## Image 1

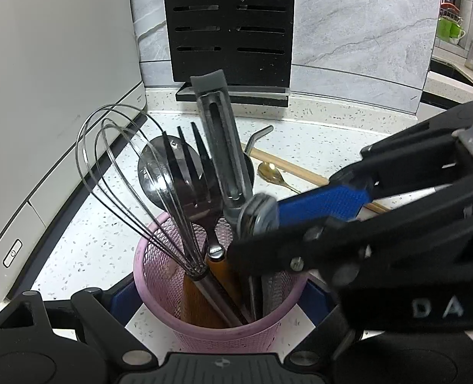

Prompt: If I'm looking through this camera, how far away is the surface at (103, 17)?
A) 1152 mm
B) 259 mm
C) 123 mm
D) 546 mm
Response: B

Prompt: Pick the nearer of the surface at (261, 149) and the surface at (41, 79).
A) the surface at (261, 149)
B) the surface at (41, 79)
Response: B

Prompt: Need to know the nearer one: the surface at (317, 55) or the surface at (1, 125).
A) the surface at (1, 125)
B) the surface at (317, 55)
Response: A

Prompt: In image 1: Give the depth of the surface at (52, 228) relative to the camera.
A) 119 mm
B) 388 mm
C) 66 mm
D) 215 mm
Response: D

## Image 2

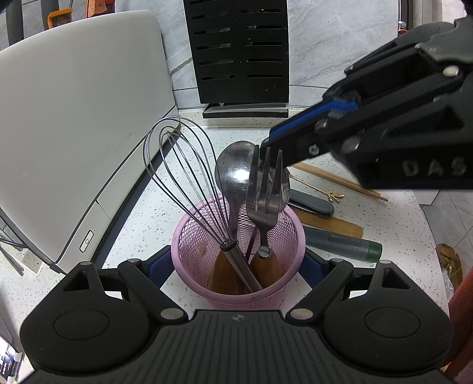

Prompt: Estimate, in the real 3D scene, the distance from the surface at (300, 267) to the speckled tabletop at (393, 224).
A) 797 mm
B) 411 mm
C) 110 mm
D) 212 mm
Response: D

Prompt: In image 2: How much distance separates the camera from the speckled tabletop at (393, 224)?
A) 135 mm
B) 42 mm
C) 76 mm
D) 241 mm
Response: D

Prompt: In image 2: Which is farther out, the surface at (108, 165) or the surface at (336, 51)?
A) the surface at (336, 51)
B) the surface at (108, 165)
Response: A

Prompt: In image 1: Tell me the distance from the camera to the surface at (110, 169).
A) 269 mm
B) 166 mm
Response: A

